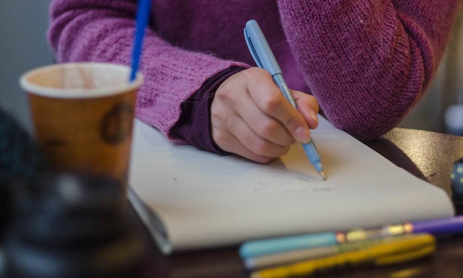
Can you estimate how wide the kraft paper cup at x=83, y=115 actually is? Measure in centimeters. 9.0cm
how big is the white cup rim at x=79, y=91 lengthwise
Measure in centimeters. 7.7cm
Now find how far the kraft paper cup at x=83, y=115 is from the open notebook at x=270, y=191. Measure in centimeters. 18.3cm
